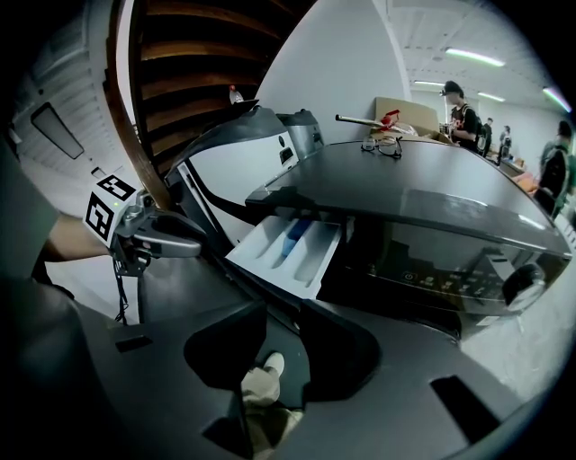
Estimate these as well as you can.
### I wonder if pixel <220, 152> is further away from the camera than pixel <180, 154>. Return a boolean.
False

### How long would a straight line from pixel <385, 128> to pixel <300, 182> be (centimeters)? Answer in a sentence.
From pixel <385, 128> to pixel <300, 182> it is 74.1 cm.

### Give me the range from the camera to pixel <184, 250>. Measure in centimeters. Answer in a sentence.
From where the picture was taken, pixel <184, 250> is about 17.5 cm away.

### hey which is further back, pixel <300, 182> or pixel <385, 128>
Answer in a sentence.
Comparing pixel <385, 128> and pixel <300, 182>, the more distant object is pixel <385, 128>.

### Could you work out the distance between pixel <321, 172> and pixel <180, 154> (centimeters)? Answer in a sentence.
Measured point to point, pixel <321, 172> and pixel <180, 154> are 63.3 cm apart.

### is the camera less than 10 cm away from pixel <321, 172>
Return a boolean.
False

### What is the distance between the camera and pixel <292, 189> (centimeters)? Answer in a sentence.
The distance from the camera to pixel <292, 189> comes out to 24.0 cm.

